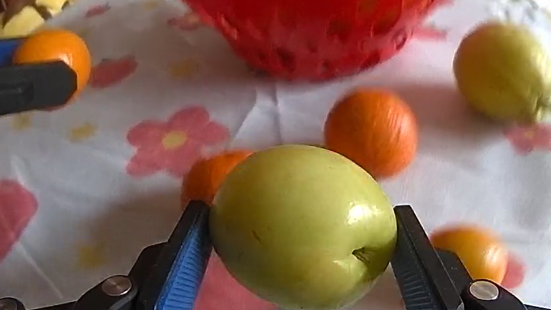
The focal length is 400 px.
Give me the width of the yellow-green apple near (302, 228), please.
~0.051 m.
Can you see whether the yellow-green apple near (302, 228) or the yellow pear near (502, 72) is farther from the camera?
The yellow pear.
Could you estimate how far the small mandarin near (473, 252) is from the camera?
~0.131 m.
